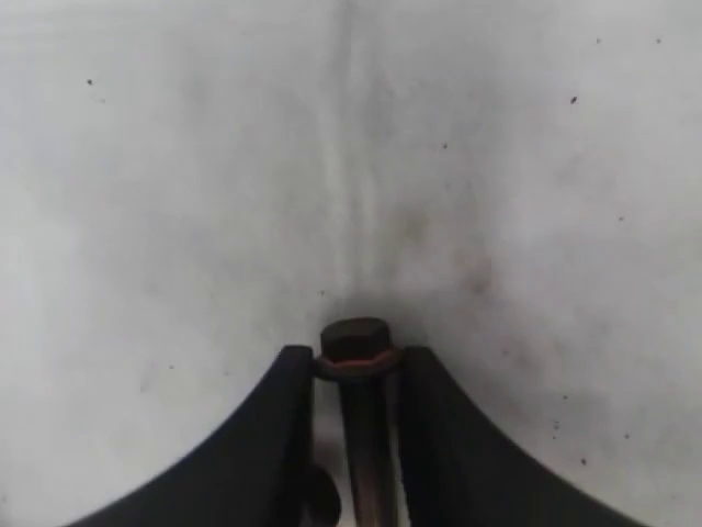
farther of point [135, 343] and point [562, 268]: Point [135, 343]
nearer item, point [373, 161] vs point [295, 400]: Point [295, 400]
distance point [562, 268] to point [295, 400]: 68 mm
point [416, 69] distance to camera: 126 mm
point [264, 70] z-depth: 133 mm
